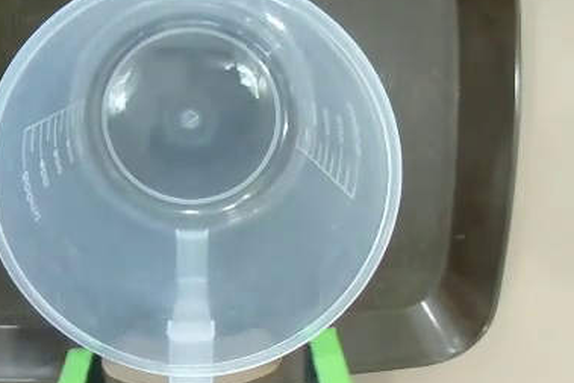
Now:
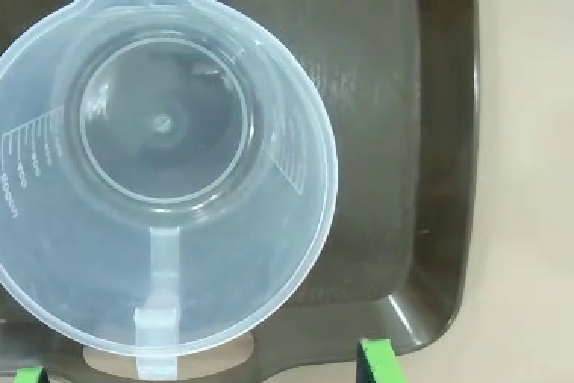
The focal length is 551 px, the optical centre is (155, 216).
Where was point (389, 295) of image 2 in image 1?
[422, 302]
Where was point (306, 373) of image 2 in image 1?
hidden
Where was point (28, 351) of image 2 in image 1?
[42, 359]
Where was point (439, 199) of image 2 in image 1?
[477, 203]
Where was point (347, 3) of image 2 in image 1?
out of view
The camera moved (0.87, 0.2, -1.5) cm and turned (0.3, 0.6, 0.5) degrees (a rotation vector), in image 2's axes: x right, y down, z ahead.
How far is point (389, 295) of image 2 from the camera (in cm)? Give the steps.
In image 1: (422, 302)
Lens distortion: too large to triangulate
Depth: about 26.2 cm
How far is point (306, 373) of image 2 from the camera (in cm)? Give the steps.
In image 1: hidden, so can't triangulate
Depth: about 28.6 cm
